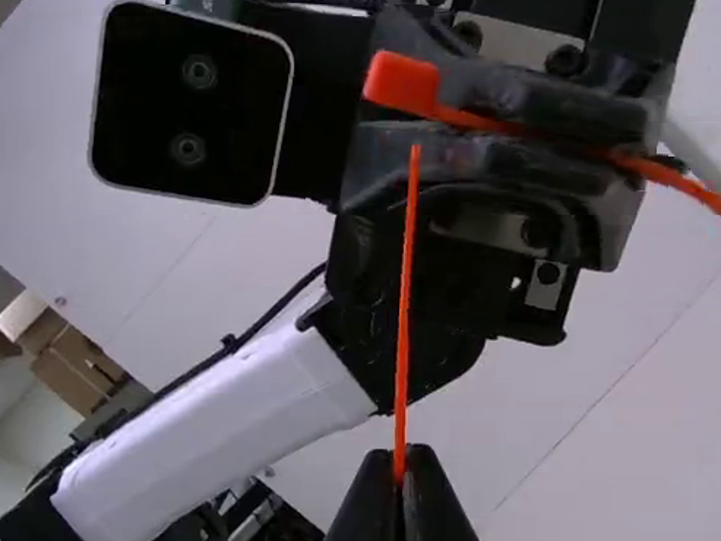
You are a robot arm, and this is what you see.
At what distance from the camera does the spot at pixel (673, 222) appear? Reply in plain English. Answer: The z-distance from the camera to the spot at pixel (673, 222) is 809 mm.
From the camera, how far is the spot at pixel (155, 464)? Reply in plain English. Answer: The depth at the spot at pixel (155, 464) is 284 mm.
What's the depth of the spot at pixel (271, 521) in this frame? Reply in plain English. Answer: The estimated depth of the spot at pixel (271, 521) from the camera is 1781 mm.
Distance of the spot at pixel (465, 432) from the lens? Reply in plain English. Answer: The spot at pixel (465, 432) lies at roughly 856 mm from the camera.
